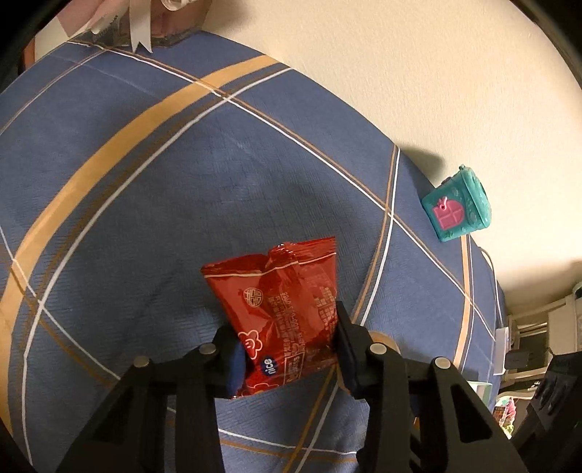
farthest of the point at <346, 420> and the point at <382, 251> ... The point at <382, 251>
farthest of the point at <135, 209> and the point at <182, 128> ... The point at <182, 128>
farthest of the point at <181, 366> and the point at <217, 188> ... The point at <217, 188>
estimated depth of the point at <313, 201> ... 173 millimetres
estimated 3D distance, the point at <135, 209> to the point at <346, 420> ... 209 millimetres
